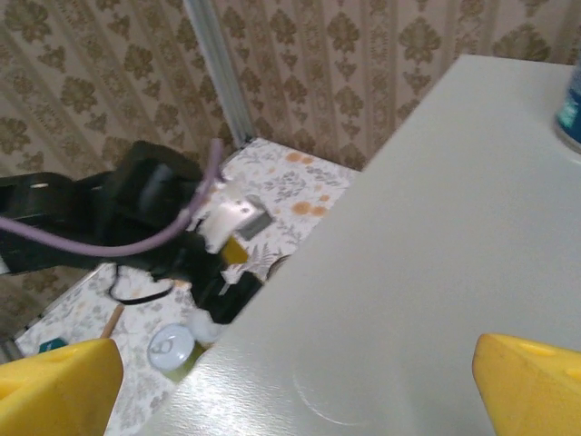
<question>What's the depth of point column 247, row 364 in this frame in inches? Format: JSON</question>
<answer>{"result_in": 7.7}</answer>
<question>What's the depth of point column 549, row 88 in this frame in inches? Format: JSON</question>
<answer>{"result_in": 12.2}</answer>
<question>What's the depth of point column 259, row 328 in this frame in inches? Format: JSON</question>
<answer>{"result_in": 8.3}</answer>
<question>What's the depth of point column 355, row 208 in this frame in inches? Format: JSON</question>
<answer>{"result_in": 10.2}</answer>
